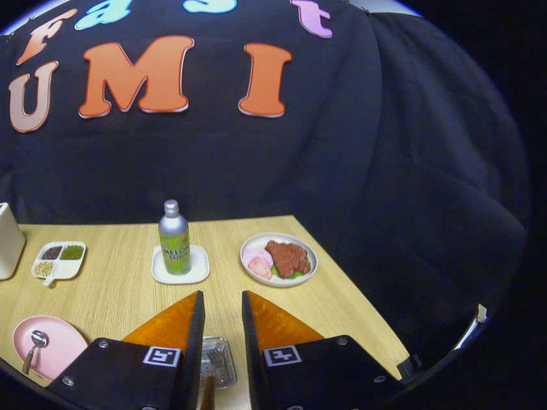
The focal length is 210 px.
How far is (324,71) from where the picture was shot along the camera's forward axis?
0.585 meters

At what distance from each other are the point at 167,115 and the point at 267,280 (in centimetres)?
58.3

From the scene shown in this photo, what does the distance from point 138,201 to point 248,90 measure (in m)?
0.570

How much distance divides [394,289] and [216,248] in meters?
0.754

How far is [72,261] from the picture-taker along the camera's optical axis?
0.335 meters

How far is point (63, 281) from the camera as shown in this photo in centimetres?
28.2

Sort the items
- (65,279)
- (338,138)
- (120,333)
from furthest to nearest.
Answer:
(338,138), (65,279), (120,333)

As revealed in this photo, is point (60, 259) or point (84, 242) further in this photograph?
point (84, 242)

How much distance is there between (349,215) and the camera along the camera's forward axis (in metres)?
0.941

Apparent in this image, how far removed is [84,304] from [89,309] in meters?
0.020

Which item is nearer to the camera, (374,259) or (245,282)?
(245,282)

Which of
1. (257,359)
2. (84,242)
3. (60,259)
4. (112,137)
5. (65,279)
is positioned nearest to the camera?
(257,359)

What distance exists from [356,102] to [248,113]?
0.427 metres

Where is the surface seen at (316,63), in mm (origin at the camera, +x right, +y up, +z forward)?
(185, 541, 561)

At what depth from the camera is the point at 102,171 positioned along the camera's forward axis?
52.7 cm

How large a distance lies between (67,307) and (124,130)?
587mm

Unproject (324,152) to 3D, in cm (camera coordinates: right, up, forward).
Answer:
(19.7, 22.3, 76.4)

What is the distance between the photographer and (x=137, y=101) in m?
0.453

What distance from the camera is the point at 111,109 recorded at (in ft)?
1.412

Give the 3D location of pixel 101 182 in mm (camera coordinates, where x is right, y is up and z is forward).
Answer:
(-573, 93, 544)

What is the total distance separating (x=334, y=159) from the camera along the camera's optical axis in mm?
787

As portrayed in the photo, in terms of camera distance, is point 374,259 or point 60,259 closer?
point 60,259

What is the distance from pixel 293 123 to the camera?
669 mm
